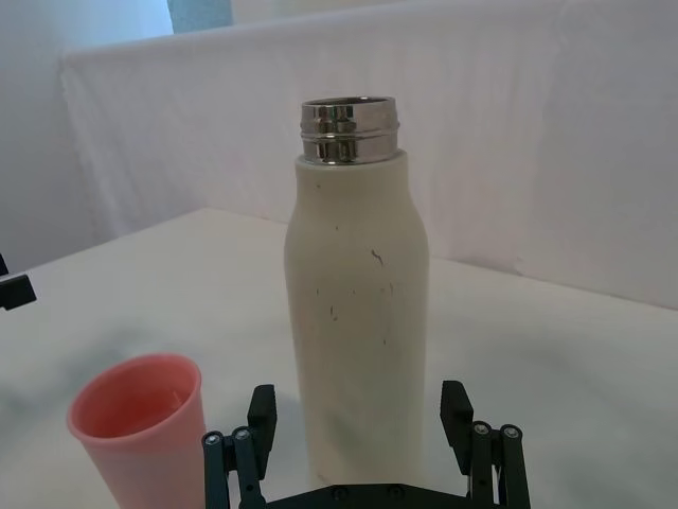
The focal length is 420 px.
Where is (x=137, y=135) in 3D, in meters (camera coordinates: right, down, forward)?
(-0.410, -0.252, 0.829)

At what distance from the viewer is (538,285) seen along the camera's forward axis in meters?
0.475

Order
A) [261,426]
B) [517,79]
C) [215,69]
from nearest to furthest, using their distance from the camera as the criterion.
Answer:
1. [261,426]
2. [517,79]
3. [215,69]

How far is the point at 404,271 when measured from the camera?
6.70 inches

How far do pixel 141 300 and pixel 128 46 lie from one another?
0.512 meters

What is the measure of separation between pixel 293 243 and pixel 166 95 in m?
0.683

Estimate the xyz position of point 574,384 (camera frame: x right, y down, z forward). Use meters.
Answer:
(0.185, 0.098, 0.329)

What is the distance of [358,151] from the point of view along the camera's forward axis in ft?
0.510

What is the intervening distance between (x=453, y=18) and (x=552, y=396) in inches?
14.50

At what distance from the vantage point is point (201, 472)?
0.243 m

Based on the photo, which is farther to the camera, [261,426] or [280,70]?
[280,70]

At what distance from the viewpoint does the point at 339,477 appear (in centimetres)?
21.7

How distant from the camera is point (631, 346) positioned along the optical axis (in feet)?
1.205

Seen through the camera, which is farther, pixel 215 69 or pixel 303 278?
pixel 215 69

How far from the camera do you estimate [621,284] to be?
1.419 feet

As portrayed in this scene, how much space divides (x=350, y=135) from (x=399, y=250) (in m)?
0.049

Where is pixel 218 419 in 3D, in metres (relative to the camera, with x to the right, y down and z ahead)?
(-0.094, 0.121, 0.317)

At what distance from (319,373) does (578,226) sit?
36.2cm

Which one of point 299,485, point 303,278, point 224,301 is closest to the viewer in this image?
point 303,278

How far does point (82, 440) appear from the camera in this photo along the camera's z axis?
0.657 ft

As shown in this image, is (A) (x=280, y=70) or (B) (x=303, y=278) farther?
(A) (x=280, y=70)

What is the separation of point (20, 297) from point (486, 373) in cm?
34.8

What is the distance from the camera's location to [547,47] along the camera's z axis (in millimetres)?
384
